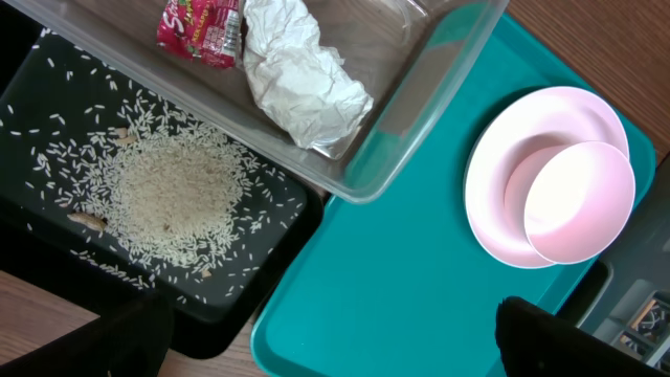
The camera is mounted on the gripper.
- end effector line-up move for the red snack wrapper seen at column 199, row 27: left by 105 millimetres and up by 70 millimetres
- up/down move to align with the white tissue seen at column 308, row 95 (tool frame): up by 23 millimetres
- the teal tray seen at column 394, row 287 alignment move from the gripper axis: right by 61 millimetres and down by 180 millimetres
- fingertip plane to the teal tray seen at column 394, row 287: 208 millimetres
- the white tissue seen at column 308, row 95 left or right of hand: left
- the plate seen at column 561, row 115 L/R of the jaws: right
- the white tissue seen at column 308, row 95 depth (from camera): 255 millimetres
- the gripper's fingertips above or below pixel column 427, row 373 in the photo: above
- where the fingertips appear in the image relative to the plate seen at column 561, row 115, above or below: below
